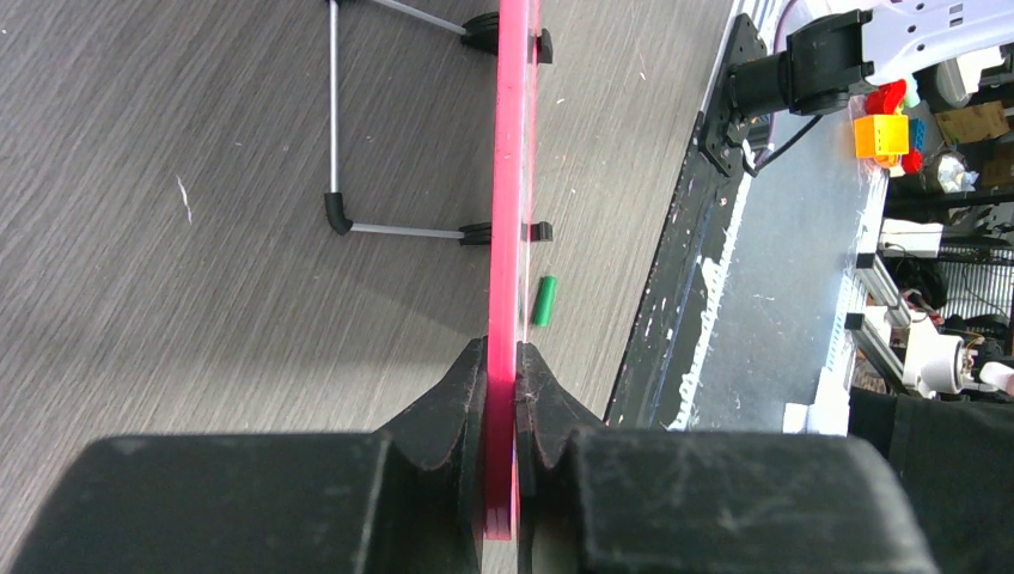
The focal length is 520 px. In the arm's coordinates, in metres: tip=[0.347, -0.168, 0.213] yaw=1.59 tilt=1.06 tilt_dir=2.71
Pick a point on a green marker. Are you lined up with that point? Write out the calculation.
Green marker: at (547, 286)
Going straight down, the gripper lands at: (300, 328)
Error right in the picture ≈ 0.196 m
Error up in the picture ≈ 0.029 m
Picture right, in the arm's axes = (cos(yaw), sin(yaw)) = (cos(1.59), sin(1.59)) = (-0.019, 1.000)
Picture up, in the arm's axes = (-sin(yaw), cos(yaw)) = (-1.000, -0.019)
Move = error right × picture right + error up × picture up = 0.196 × (-0.019, 1.000) + 0.029 × (-1.000, -0.019) = (-0.033, 0.195) m
New position = tip + move = (0.347, -0.168) + (-0.033, 0.195) = (0.314, 0.027) m
Length of the move = √((-0.033)² + 0.195²) = 0.198 m
Lined up (within 0.02 m)? 0.198 ≥ 0.02, so no
